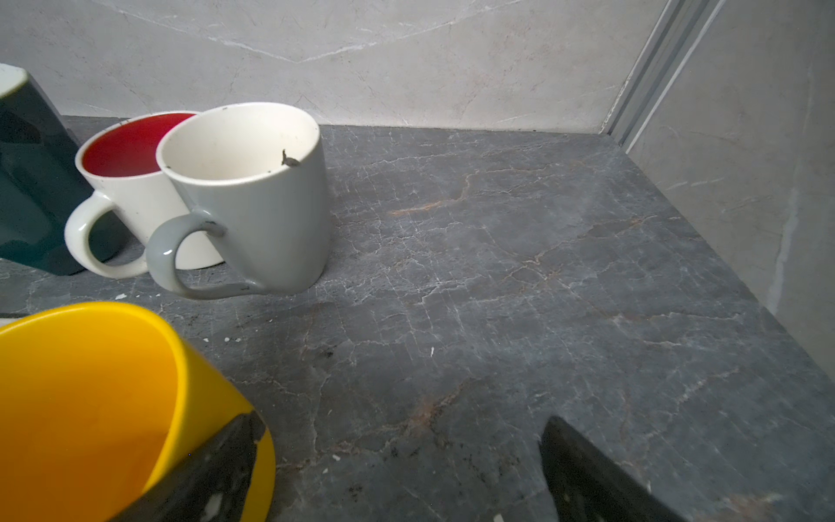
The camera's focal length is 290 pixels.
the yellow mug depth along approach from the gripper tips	1.9 centimeters.
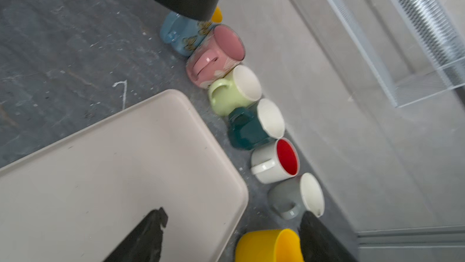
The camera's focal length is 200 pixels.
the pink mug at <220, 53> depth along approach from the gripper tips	32.4 centimeters.
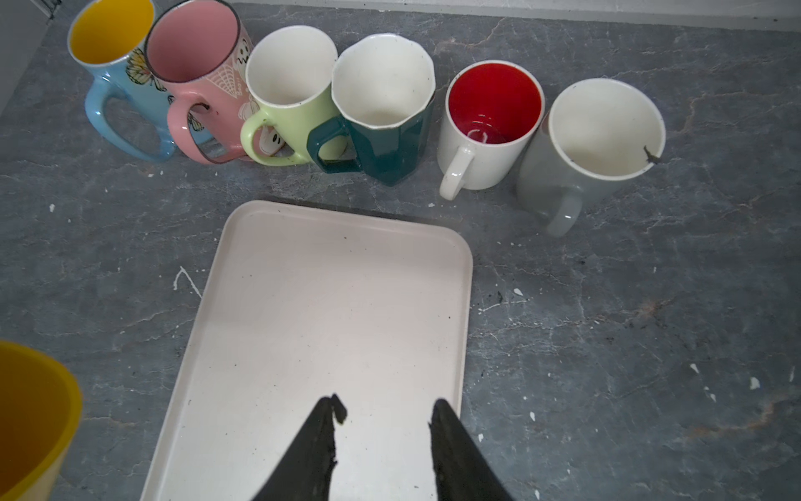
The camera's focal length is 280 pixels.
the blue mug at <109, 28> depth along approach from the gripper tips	28.4 centimeters.
